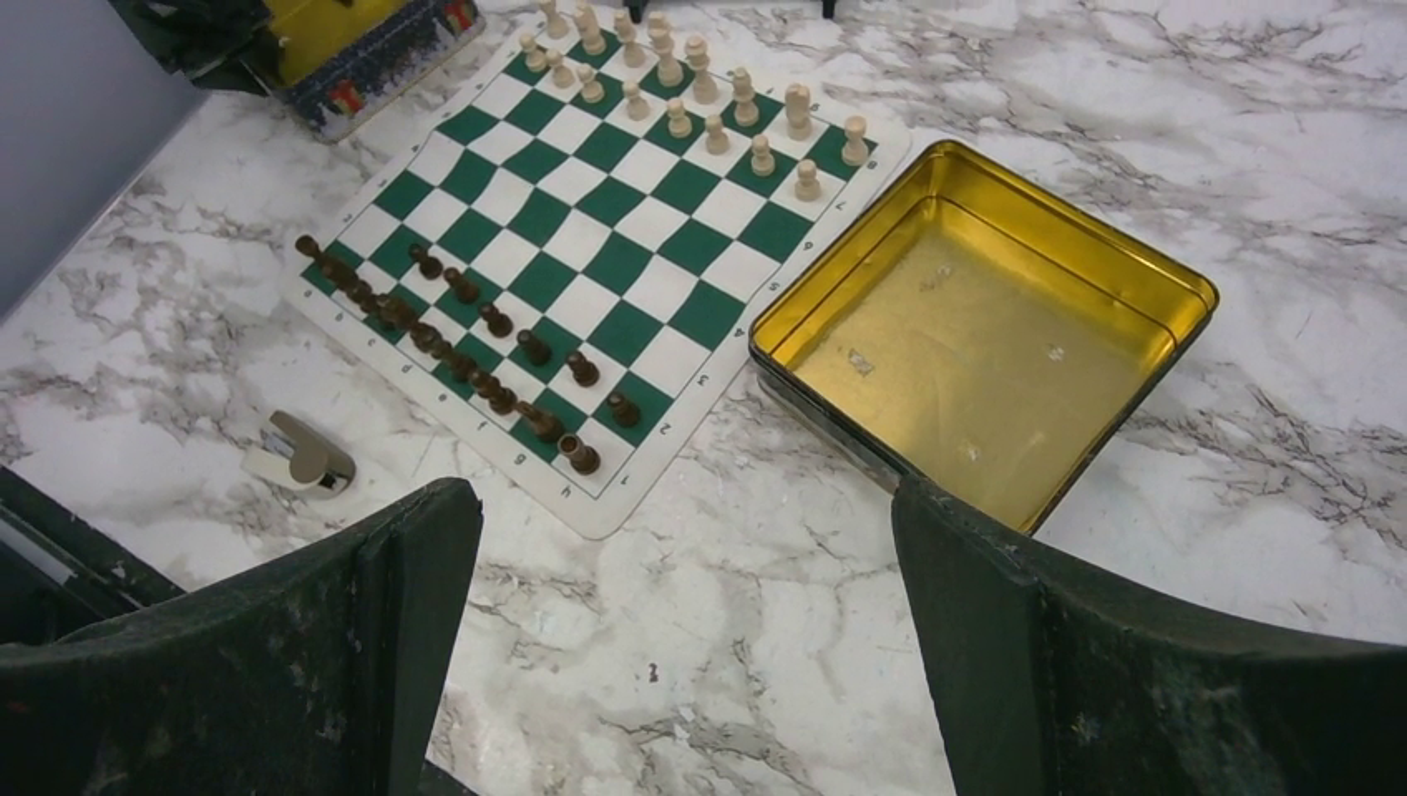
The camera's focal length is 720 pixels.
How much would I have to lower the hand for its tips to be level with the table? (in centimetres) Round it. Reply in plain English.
The tips are 24 cm up.
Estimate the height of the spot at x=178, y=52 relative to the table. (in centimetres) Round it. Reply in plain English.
Its height is 11 cm.
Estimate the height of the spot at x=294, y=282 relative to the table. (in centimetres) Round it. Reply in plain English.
Its height is 0 cm.
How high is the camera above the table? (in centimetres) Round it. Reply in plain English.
It's 39 cm up.
